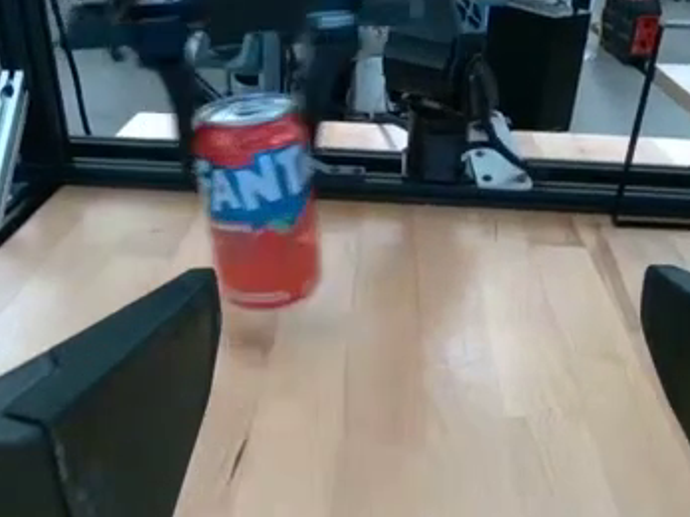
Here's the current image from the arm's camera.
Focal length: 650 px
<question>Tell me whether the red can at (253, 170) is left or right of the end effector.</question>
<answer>Confirmed: left.</answer>
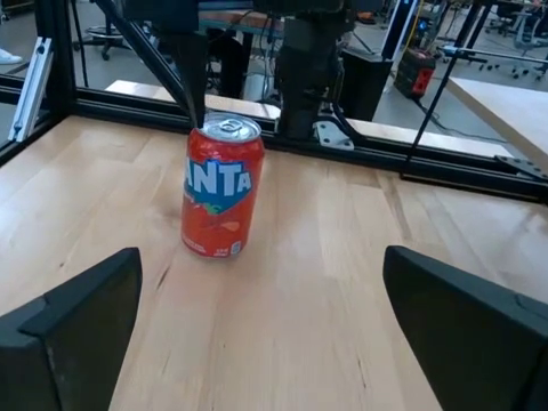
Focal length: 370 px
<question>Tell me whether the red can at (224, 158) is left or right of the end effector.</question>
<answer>Confirmed: left.</answer>
